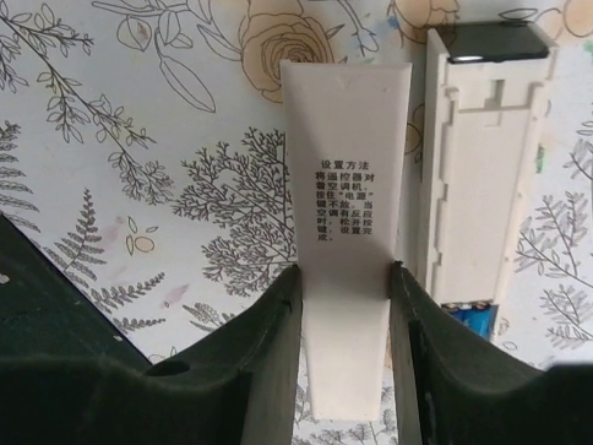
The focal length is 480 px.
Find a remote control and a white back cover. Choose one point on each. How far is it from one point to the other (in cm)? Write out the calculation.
Remote control: at (480, 186), depth ≈ 13.5 cm
White back cover: at (342, 211), depth ≈ 13.0 cm
Gap across the image ≈ 3.9 cm
Depth gap = 13.5 − 13.0 = 0.5 cm
Distance = √(gap across the image² + depth gap²) = √(3.9² + 0.5²) = 3.9 cm
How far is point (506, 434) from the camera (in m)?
0.043
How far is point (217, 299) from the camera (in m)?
0.197
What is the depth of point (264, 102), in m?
0.144
